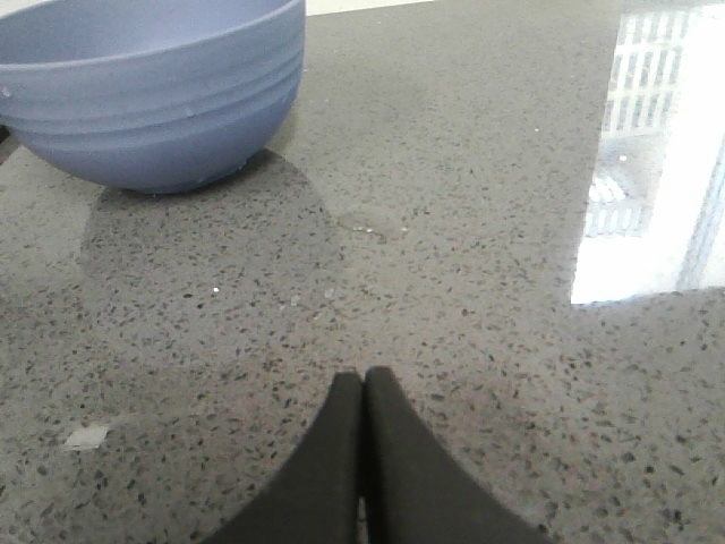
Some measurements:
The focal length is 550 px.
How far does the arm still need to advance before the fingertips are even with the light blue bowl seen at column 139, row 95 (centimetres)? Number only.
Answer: 11.0
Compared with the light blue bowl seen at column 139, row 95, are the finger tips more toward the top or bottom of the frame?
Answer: bottom
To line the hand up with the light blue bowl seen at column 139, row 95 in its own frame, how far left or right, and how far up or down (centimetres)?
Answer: left: 8.0, up: 5.6
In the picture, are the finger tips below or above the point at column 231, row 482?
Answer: above
